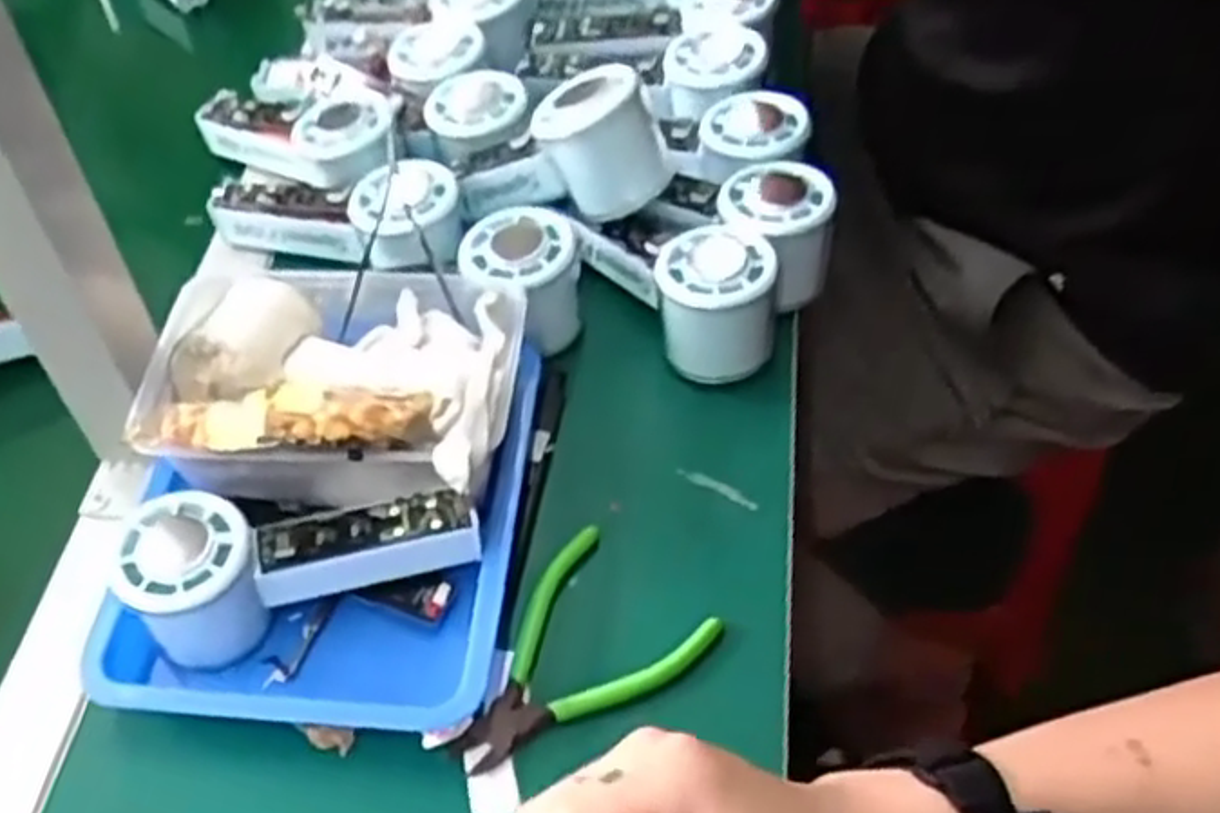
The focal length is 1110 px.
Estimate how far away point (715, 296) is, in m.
0.524
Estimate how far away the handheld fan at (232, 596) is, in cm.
47.8
